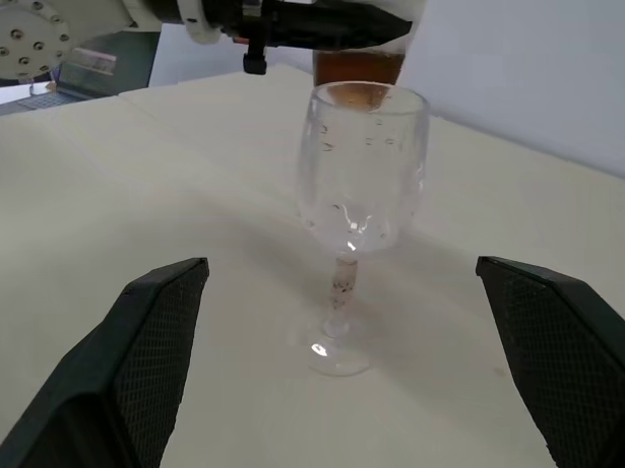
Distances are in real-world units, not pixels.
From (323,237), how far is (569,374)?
0.521ft

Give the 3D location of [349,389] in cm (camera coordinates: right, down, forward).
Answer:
(2.3, 10.0, 25.6)

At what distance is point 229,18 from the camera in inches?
8.75

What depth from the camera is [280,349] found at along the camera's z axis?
27.6cm

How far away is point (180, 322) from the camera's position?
82 mm

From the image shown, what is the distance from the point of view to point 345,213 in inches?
8.23

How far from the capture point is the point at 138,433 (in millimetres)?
62

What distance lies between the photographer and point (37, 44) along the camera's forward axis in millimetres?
220

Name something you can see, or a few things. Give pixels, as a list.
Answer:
- drink (359, 64)

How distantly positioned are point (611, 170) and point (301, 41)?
1.784 feet

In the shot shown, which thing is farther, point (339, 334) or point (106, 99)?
point (106, 99)

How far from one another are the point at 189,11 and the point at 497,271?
212 millimetres

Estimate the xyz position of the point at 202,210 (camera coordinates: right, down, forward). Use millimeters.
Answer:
(-113, -24, 408)

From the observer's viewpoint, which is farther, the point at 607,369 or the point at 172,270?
the point at 172,270

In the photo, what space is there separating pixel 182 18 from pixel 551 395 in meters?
0.245

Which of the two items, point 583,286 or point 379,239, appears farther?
point 379,239

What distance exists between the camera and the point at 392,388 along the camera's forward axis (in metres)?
0.258

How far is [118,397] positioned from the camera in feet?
0.187
